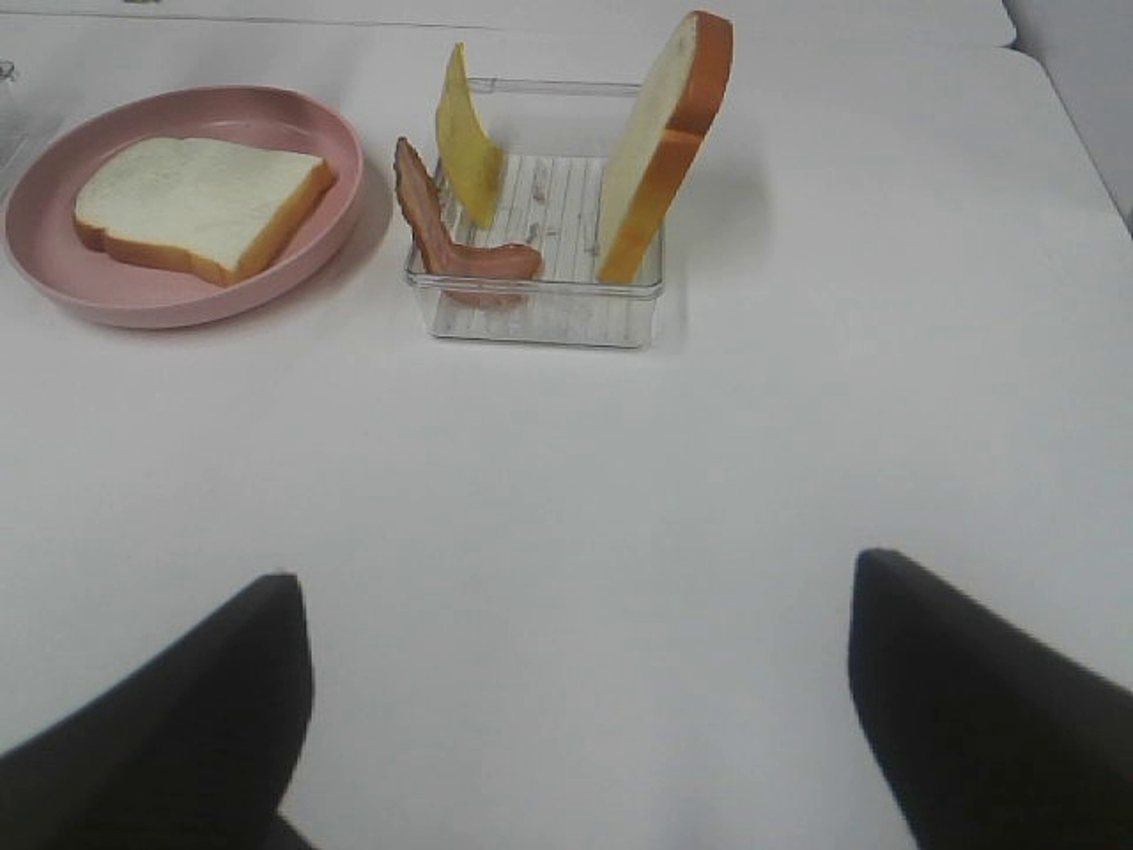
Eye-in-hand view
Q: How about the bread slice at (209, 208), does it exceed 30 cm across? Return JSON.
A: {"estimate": false}
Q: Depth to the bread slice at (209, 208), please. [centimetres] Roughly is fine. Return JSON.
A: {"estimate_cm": 52}
